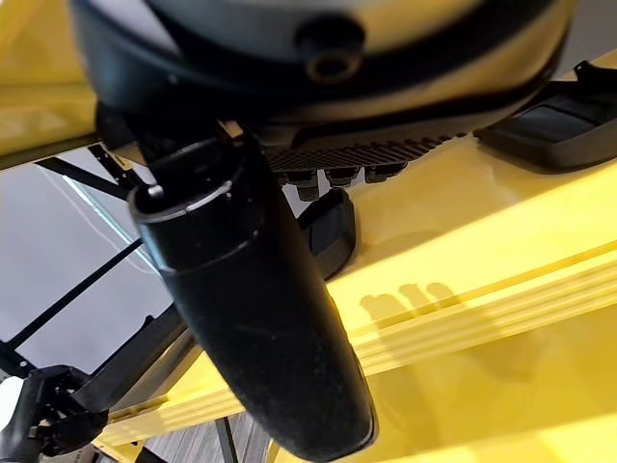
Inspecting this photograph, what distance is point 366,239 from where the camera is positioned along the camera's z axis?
391mm

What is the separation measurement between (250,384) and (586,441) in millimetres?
515

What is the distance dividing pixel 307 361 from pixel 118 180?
0.761 metres

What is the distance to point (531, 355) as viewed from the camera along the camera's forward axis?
1.532 feet

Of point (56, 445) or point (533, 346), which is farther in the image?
point (533, 346)

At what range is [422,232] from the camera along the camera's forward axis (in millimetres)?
332

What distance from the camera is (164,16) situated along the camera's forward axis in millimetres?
38

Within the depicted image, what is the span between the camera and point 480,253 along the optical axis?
26.0 centimetres

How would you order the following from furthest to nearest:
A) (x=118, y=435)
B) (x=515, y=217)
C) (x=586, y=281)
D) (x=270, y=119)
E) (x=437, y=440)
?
(x=437, y=440) → (x=118, y=435) → (x=515, y=217) → (x=586, y=281) → (x=270, y=119)

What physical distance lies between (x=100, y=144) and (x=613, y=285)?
0.824 m

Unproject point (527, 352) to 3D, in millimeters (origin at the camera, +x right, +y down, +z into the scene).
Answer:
(357, 182, 472)

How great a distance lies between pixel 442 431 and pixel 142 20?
0.585m

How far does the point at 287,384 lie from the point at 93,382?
1.264ft

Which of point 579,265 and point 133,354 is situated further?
point 133,354

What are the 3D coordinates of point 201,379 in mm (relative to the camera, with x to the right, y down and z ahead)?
(-127, 166, 349)

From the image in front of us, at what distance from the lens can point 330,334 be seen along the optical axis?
0.066 metres

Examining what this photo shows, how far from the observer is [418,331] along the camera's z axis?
239mm

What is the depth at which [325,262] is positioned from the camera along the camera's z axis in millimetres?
350

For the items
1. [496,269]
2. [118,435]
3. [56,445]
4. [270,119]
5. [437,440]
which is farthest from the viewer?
[437,440]

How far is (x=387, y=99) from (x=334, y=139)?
0.015 meters

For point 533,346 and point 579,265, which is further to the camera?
point 533,346

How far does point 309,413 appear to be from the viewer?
70mm

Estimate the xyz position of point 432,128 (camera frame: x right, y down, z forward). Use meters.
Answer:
(0.026, -0.023, 0.060)
